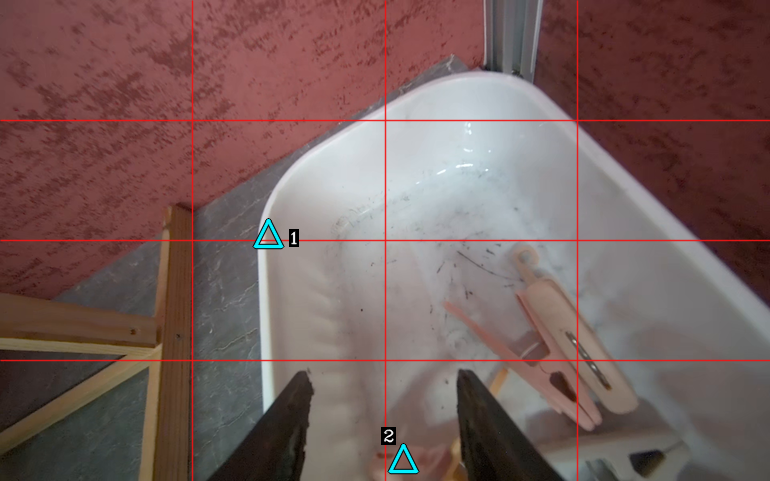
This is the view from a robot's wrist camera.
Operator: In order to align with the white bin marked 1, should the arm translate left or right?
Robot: left
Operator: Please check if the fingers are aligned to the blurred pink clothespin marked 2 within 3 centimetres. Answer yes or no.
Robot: no
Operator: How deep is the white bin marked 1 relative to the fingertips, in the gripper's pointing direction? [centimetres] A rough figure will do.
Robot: 8 centimetres
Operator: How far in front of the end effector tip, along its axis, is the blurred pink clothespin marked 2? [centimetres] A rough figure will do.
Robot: 1 centimetre
